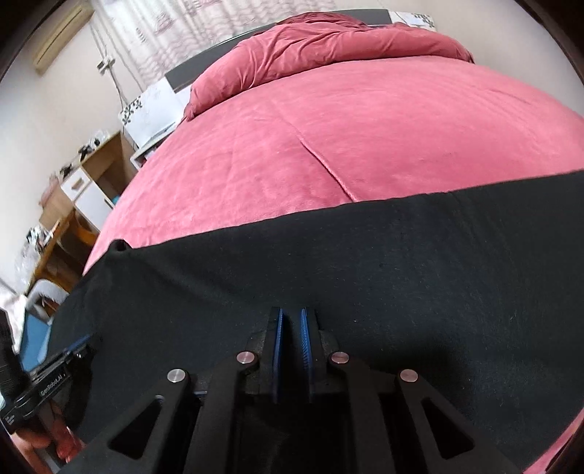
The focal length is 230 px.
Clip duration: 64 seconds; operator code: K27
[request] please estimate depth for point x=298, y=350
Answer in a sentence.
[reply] The estimated depth of point x=298, y=350 from the camera is 10.3 centimeters.
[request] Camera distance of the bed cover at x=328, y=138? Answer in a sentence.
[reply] Looking through the camera, the bed cover at x=328, y=138 is about 23.9 centimeters away.
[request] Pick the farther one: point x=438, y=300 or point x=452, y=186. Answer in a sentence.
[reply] Of point x=438, y=300 and point x=452, y=186, the camera is farther from point x=452, y=186.
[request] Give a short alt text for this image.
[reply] Gripper over cloth on a bed
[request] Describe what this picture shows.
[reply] A dark gripper is held over a black cloth spread across a pink-covered bed, with a cluttered area in the background on the left.
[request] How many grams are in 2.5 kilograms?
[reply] There are 2,500 grams in 2.5 kilograms.
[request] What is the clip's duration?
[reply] The clip's duration is 64 seconds.
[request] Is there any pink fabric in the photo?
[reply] Yes, there is pink fabric in the photo.
